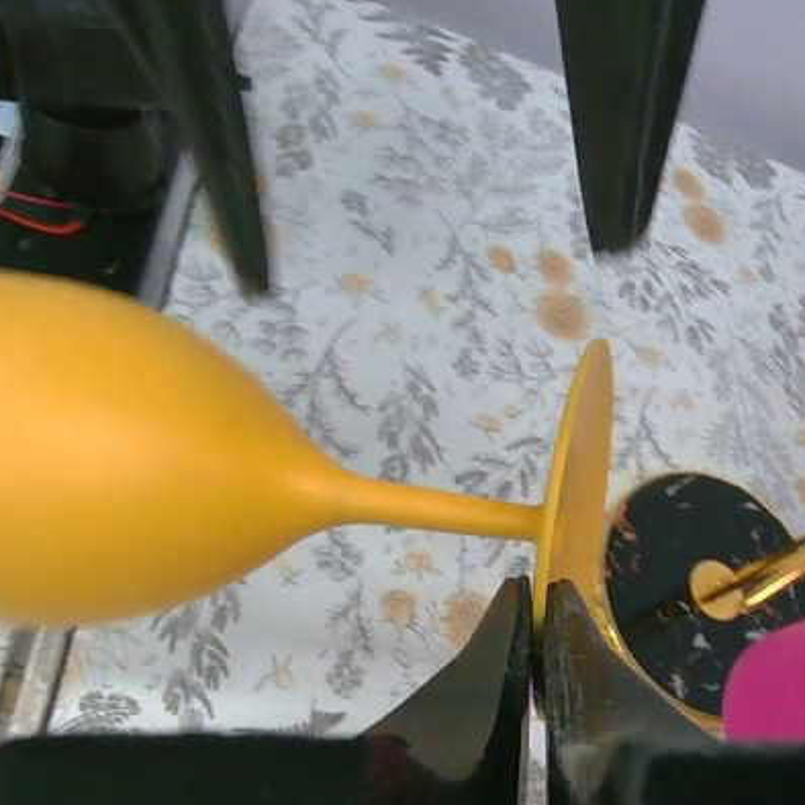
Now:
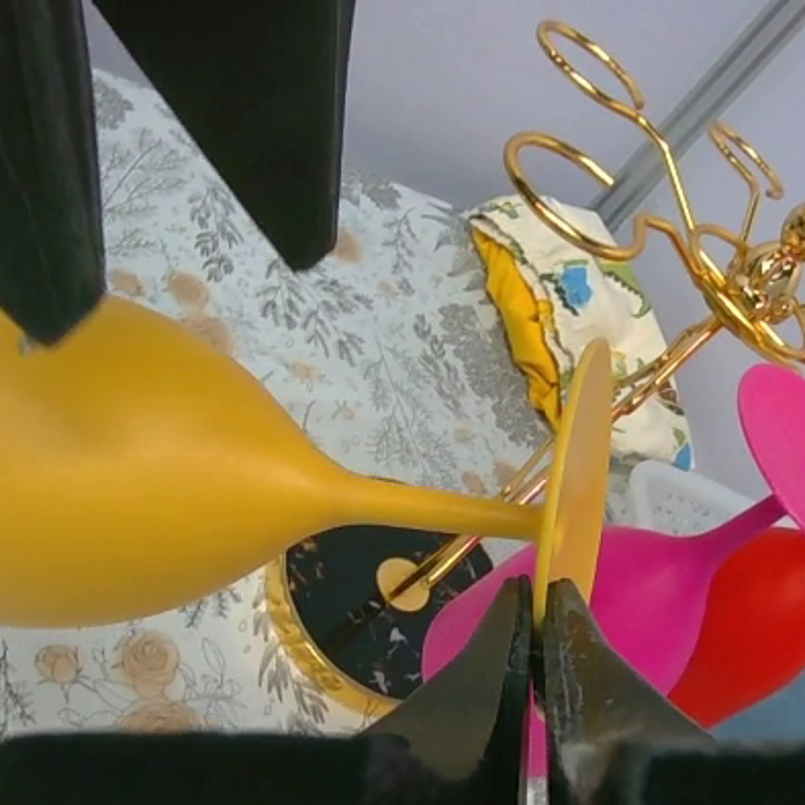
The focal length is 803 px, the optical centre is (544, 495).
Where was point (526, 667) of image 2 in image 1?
on the gripper
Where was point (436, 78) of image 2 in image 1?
out of view
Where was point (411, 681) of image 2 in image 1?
[709, 692]
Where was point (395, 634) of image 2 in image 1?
[699, 640]
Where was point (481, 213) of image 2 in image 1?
out of view
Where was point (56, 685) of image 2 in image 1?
[393, 625]
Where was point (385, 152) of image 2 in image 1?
[766, 127]
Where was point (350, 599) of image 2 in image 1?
[659, 596]
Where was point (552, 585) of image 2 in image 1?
on the gripper
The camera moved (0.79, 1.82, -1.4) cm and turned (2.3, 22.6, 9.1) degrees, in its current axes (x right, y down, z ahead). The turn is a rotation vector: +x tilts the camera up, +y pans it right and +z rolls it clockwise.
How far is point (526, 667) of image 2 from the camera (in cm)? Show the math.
In image 1: it moves with the camera, so can't triangulate
Estimated depth ≈ 10.5 cm
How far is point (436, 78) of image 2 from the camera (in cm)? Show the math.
In image 1: out of view, so can't triangulate
Estimated depth ≈ 73.8 cm
